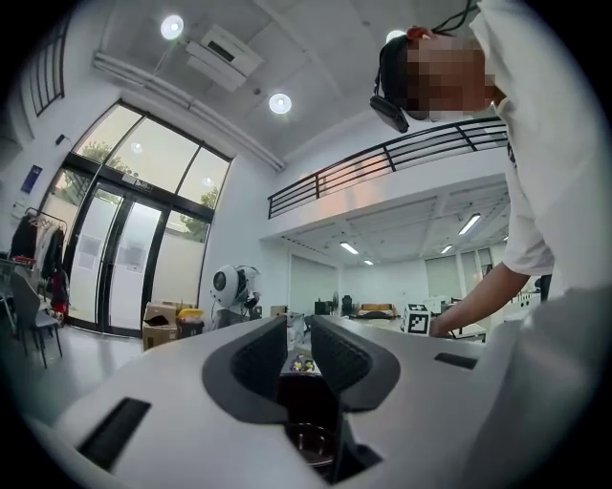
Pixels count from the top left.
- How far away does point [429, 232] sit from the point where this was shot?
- 322 centimetres.
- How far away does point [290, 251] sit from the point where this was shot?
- 444 centimetres.
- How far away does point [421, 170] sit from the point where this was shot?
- 171 centimetres.
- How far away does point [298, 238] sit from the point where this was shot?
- 420 centimetres.
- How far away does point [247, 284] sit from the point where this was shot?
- 153 centimetres.
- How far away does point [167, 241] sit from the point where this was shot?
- 218 centimetres.
